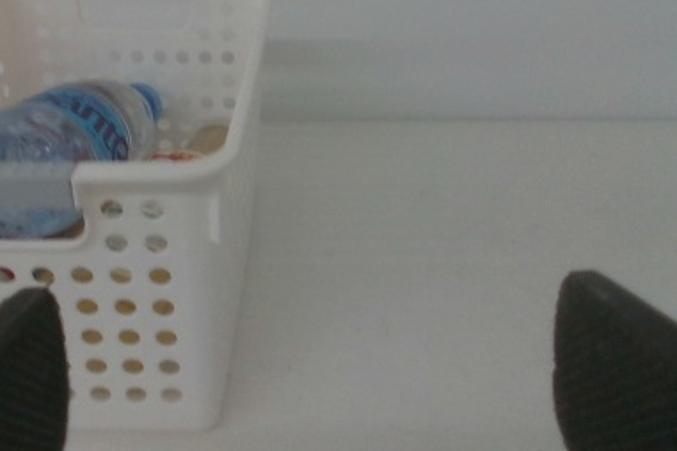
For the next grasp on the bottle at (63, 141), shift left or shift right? Left
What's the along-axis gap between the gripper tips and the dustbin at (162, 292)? 6.4 in
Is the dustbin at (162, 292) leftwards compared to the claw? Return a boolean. True
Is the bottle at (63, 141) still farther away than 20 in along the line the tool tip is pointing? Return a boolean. False
